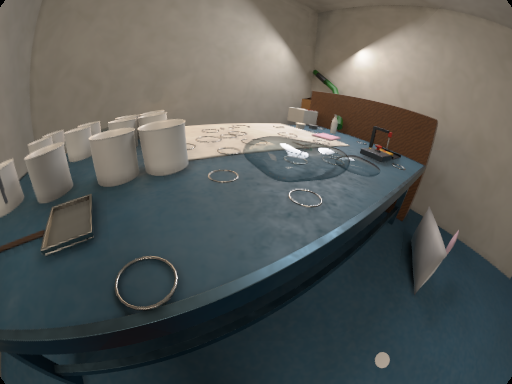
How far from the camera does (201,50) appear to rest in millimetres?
2007

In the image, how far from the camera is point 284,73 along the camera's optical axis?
2867 millimetres

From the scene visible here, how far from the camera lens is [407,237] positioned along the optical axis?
5.357 ft

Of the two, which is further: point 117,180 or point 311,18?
point 311,18

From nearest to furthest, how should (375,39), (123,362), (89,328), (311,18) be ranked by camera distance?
1. (89,328)
2. (123,362)
3. (375,39)
4. (311,18)

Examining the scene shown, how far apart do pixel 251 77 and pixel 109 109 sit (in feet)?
6.901

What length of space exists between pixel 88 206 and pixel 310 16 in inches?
170.77

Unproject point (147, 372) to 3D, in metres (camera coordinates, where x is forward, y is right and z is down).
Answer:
(0.519, -0.534, 0.888)

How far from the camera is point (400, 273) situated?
1198mm

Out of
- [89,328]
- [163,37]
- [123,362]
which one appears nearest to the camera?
[89,328]

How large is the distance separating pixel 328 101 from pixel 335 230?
8.687ft

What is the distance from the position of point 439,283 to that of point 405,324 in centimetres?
71.3

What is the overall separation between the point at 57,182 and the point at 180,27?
2462 millimetres

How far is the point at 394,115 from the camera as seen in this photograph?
1.735 m

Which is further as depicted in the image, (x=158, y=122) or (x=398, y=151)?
(x=398, y=151)

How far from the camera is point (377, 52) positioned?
78.77 inches

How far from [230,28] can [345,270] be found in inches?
127.58

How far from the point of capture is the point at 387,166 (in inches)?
44.85

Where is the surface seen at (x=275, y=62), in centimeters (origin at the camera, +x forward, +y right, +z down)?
(267.5, 32.7, -217.4)

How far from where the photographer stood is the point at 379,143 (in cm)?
200.8

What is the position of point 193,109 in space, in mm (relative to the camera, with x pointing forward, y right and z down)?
(2374, -867, -1144)

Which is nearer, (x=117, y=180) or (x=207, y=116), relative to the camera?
(x=117, y=180)

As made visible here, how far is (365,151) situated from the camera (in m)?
1.250
